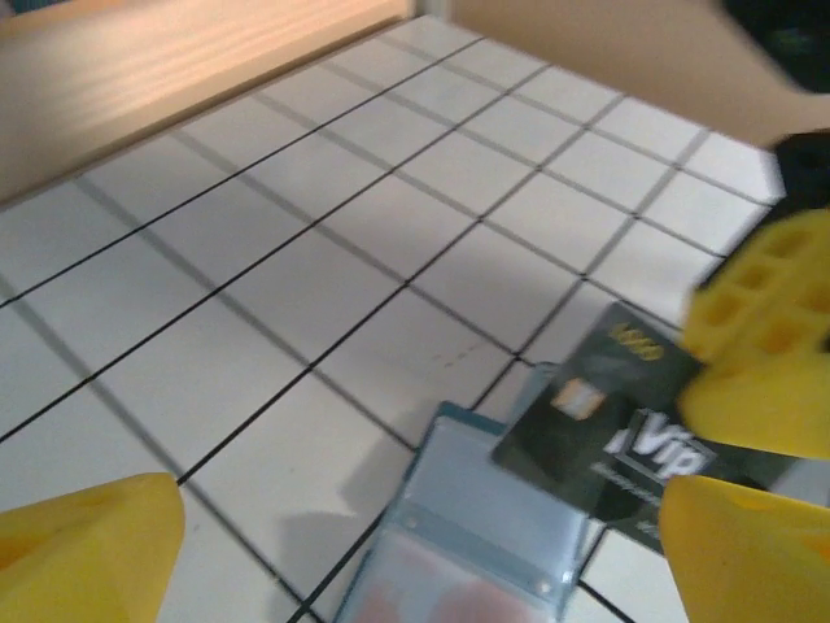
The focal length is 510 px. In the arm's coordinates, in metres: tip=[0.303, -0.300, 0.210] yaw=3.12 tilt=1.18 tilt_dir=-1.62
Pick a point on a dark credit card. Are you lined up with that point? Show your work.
Dark credit card: at (619, 418)
Spot straight below the gripper: below the image
Offset right in the image ≈ 0.056 m
Offset up in the image ≈ 0.033 m
Image right, in the arm's axes = (cos(yaw), sin(yaw)) = (cos(3.12), sin(3.12)) = (-1.000, 0.022)
Image up, in the arm's axes = (-sin(yaw), cos(yaw)) = (-0.022, -1.000)
Move = offset right · image right + offset up · image up = 0.056 · (-1.000, 0.022) + 0.033 · (-0.022, -1.000) = (-0.057, -0.032) m
Target = tip + move = (0.303, -0.300) + (-0.057, -0.032) = (0.246, -0.332) m
Length of the move = √((-0.057)² + (-0.032)²) = 0.065 m
Lined up (within 0.02 m)? 0.065 ≥ 0.02, so no
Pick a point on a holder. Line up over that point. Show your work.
Holder: at (481, 525)
Spot straight below the gripper: below the image
Offset right in the image ≈ 0.047 m
Offset up in the image ≈ 0.059 m
Image right, in the arm's axes = (cos(yaw), sin(yaw)) = (cos(3.12), sin(3.12)) = (-1.000, 0.022)
Image up, in the arm's axes = (-sin(yaw), cos(yaw)) = (-0.022, -1.000)
Move = offset right · image right + offset up · image up = 0.047 · (-1.000, 0.022) + 0.059 · (-0.022, -1.000) = (-0.048, -0.058) m
Target = tip + move = (0.303, -0.300) + (-0.048, -0.058) = (0.255, -0.358) m
Length of the move = √((-0.048)² + (-0.058)²) = 0.075 m
Lined up already (within 0.02 m)? 0.075 ≥ 0.02, so no
